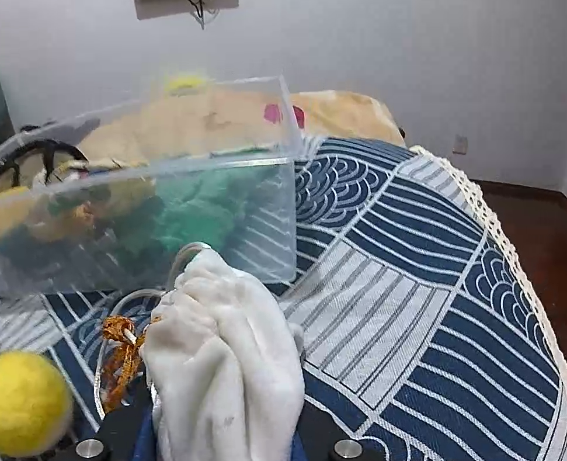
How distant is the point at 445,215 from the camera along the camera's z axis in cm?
20.6

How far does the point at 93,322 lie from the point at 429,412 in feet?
0.550

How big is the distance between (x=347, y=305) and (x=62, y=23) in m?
1.691

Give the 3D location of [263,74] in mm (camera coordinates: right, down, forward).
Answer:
(-60, -663, 1433)

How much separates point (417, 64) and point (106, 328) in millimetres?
1661

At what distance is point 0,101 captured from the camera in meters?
1.226

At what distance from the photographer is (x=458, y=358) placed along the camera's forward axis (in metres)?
0.134

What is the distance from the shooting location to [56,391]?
109 millimetres

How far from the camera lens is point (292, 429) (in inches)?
3.35

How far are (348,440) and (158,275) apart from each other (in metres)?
0.135

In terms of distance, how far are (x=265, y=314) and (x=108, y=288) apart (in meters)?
0.122

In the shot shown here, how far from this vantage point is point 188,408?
0.279 ft

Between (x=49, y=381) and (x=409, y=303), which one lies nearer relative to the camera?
(x=49, y=381)

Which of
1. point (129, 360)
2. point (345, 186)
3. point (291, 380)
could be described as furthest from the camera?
point (345, 186)

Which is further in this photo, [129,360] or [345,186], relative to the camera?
[345,186]

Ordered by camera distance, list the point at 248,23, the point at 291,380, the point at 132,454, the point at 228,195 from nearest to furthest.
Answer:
the point at 132,454, the point at 291,380, the point at 228,195, the point at 248,23

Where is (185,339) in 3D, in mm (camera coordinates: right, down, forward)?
(-27, 30, 95)

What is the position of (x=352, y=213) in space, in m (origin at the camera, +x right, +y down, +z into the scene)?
(0.042, -0.011, 0.216)

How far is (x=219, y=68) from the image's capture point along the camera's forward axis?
140.3cm

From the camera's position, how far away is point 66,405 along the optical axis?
0.363 ft

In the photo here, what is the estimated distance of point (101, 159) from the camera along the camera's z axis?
299mm

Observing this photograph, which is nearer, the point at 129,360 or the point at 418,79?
the point at 129,360

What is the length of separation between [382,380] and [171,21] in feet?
5.052
